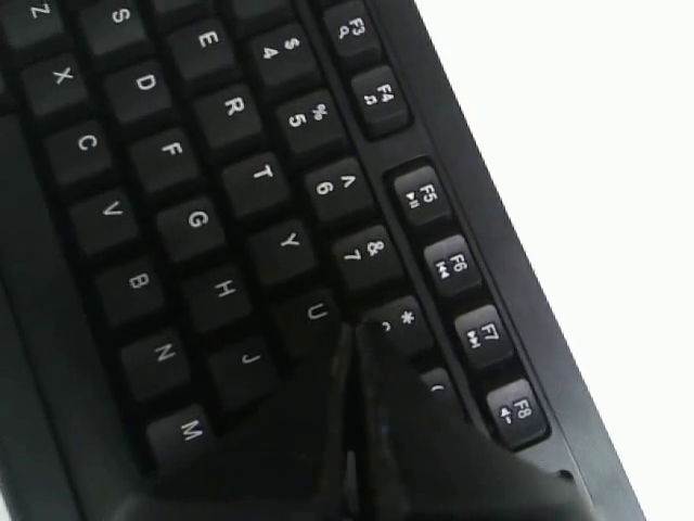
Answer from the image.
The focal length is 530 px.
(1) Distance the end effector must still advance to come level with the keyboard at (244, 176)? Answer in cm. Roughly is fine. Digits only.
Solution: 3
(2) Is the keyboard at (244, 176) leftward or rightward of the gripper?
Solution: left
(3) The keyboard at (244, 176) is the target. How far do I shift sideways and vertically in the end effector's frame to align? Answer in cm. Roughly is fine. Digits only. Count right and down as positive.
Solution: -3, -4
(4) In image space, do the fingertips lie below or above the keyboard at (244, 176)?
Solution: below
